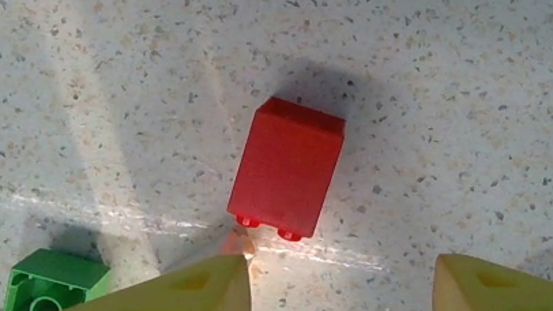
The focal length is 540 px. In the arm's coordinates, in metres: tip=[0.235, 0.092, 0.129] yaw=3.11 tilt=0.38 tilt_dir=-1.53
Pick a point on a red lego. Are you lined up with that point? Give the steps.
Red lego: at (286, 167)
Where the gripper would land: (347, 146)
Offset right in the picture ≈ -0.020 m
Offset up in the picture ≈ -0.001 m
Picture right, in the arm's axes = (cos(yaw), sin(yaw)) = (cos(3.11), sin(3.11)) = (-1.000, 0.032)
Picture up, in the arm's axes = (-sin(yaw), cos(yaw)) = (-0.032, -1.000)
Move = offset right × picture right + offset up × picture up = -0.020 × (-1.000, 0.032) + (-0.001) × (-0.032, -1.000) = (0.020, 0.000) m
New position = tip + move = (0.235, 0.092) + (0.020, 0.000) = (0.255, 0.092) m
Length of the move = √(0.020² + 0.000²) = 0.02000 m
Lined up (within 0.02 m)? 0.02000 ≥ 0.02, so no
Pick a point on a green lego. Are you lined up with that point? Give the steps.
Green lego: at (52, 283)
Where the gripper would land: (347, 146)
Offset right in the picture ≈ -0.117 m
Offset up in the picture ≈ -0.053 m
Picture right, in the arm's axes = (cos(yaw), sin(yaw)) = (cos(3.11), sin(3.11)) = (-1.000, 0.032)
Picture up, in the arm's axes = (-sin(yaw), cos(yaw)) = (-0.032, -1.000)
Move = offset right × picture right + offset up × picture up = -0.117 × (-1.000, 0.032) + (-0.053) × (-0.032, -1.000) = (0.119, 0.049) m
New position = tip + move = (0.235, 0.092) + (0.119, 0.049) = (0.354, 0.141) m
Length of the move = √(0.119² + 0.049²) = 0.129 m
Lined up (within 0.02 m)? 0.129 ≥ 0.02, so no
